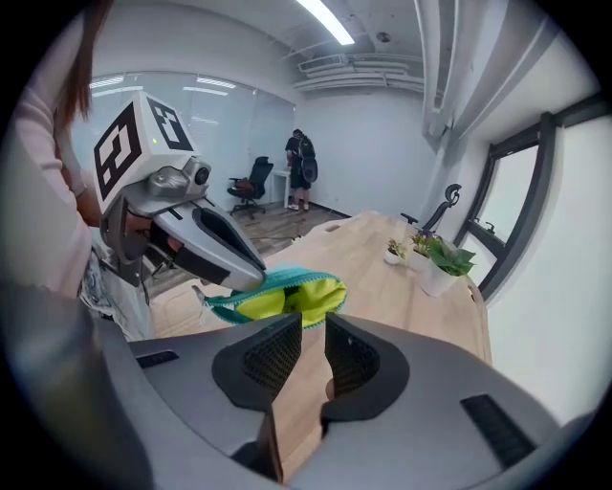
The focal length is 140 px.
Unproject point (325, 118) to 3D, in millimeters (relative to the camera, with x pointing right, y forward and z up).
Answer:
(276, 2561, 2740)

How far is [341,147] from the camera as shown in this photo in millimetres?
2631

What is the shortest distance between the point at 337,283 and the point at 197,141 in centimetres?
293.0

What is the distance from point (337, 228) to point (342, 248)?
192 millimetres

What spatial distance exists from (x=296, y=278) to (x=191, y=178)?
134 millimetres

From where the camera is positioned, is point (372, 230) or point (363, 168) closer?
point (372, 230)

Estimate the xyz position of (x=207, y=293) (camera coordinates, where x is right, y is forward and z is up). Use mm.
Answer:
(-231, 264, -109)

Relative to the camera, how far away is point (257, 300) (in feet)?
0.42

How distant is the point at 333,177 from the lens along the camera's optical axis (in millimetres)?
2992

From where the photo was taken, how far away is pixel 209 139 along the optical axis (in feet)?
5.85

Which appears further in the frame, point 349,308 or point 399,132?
point 399,132

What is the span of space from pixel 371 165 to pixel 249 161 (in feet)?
7.91

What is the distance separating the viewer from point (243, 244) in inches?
5.51

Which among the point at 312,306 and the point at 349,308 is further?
the point at 349,308

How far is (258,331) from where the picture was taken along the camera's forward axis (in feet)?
0.23

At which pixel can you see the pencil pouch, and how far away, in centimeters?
(286,299), 13.7 centimeters

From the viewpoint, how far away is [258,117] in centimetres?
223.0

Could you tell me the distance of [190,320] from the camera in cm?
20.3
